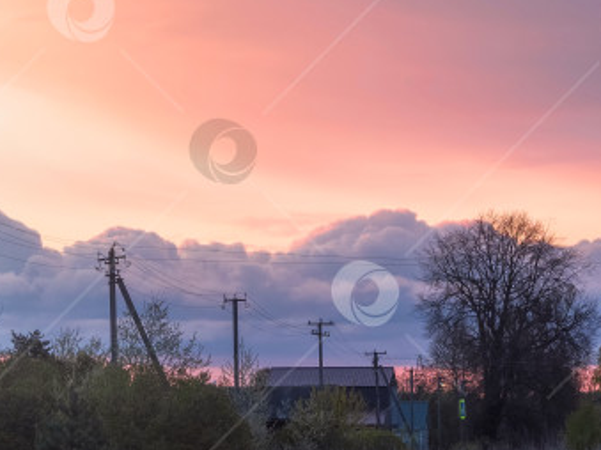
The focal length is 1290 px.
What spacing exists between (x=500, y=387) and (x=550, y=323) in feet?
14.2

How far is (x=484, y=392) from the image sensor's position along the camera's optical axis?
2653 inches

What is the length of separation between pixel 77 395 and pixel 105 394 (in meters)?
0.86

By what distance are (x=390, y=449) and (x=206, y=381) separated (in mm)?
18786

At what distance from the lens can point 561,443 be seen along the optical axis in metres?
55.0

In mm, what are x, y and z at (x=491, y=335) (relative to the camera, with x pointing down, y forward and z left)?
(5911, 67790, -10144)

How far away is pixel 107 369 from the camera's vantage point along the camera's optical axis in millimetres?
32174

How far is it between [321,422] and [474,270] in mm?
23787

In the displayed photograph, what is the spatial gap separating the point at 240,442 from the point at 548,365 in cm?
3672

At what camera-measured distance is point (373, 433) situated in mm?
54042

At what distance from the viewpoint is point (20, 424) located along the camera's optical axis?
40070 mm

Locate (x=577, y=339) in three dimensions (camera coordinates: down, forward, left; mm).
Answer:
(6159, 67769, -14750)

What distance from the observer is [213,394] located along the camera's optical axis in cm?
3295

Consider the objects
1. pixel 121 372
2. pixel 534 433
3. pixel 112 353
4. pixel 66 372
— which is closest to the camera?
pixel 121 372

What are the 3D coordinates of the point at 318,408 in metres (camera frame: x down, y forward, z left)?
(6.89, 48.84, -0.70)

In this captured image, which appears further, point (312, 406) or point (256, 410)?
point (312, 406)

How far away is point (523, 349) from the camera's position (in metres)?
67.2

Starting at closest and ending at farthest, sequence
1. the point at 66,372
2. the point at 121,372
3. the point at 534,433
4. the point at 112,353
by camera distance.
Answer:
the point at 121,372, the point at 66,372, the point at 112,353, the point at 534,433

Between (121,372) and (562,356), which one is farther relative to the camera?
(562,356)

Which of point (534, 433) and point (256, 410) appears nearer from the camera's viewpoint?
point (256, 410)

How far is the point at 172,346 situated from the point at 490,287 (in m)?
27.4

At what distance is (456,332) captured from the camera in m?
68.4

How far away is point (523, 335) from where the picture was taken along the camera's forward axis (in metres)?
67.3
